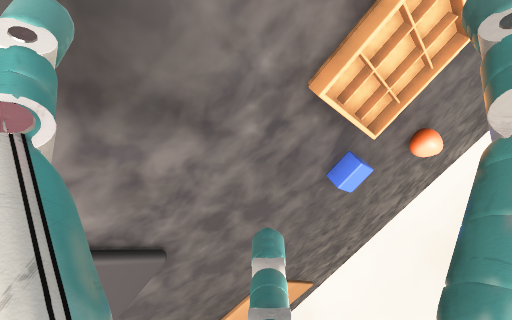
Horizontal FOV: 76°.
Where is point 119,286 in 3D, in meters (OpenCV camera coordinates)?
(-0.150, 0.139, 0.362)

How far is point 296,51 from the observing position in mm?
290

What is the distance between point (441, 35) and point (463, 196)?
0.599 meters

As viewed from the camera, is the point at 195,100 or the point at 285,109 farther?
the point at 285,109

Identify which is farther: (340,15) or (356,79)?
(356,79)

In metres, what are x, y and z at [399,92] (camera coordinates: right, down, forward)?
(0.185, -0.087, 0.425)

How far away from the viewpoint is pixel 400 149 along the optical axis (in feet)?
1.885

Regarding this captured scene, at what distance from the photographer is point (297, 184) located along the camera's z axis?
460mm

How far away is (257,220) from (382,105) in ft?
0.751

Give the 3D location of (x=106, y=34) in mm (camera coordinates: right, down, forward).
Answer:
(-90, -76, 199)

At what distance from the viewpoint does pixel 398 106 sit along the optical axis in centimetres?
42.1

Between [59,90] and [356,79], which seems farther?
[356,79]

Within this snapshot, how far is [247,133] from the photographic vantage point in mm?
330

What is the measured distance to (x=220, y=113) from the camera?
0.292m

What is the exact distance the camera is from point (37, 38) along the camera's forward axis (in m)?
0.089

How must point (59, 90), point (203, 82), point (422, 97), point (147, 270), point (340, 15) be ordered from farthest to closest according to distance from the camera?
point (422, 97) → point (147, 270) → point (340, 15) → point (203, 82) → point (59, 90)

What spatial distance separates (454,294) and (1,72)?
0.102m

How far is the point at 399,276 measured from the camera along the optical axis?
89.0 centimetres

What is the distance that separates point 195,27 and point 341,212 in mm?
496

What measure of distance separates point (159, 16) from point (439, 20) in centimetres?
31.2

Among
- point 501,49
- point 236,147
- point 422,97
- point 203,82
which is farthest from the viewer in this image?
point 422,97

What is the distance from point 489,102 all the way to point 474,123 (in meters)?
0.742

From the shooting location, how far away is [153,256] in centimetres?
36.5
